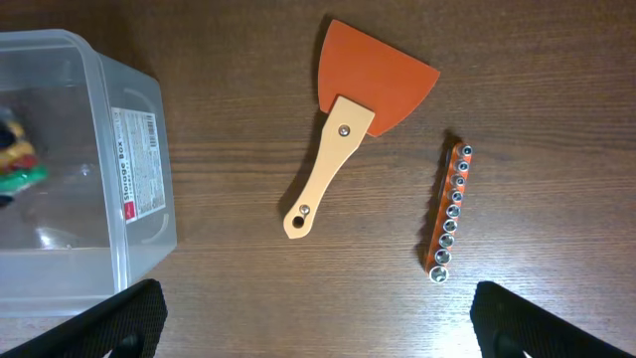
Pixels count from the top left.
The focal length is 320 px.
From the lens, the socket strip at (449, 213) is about 10.7 in away.
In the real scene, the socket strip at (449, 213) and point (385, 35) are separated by 6.4 in, point to point.
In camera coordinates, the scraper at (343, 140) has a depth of 10.7 in.
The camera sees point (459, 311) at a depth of 11.8 in.
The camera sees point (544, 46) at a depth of 10.5 in.
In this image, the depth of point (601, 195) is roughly 10.9 in.
